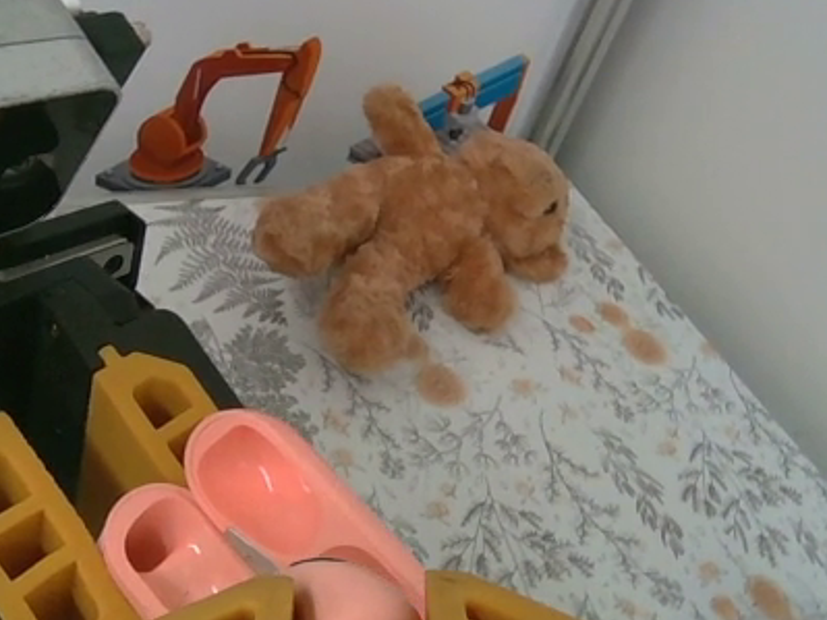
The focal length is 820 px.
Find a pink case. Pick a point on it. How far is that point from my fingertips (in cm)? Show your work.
Where the fingertips would meet: at (359, 617), depth ≈ 9.4 cm
Pink case: at (262, 488), depth ≈ 14.9 cm
Ahead = object depth − fingertip depth = 14.9 − 9.4 = 5.5 cm
Right of the fingertips ≈ -1.7 cm
Down from the fingertips ≈ -0.3 cm
Distance = √(ahead² + right² + down²) = √(5.5² + (-1.7)² + (-0.3)²) = 5.8 cm
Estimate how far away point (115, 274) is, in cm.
19.8
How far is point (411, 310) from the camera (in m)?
0.65
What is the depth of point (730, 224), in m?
0.73
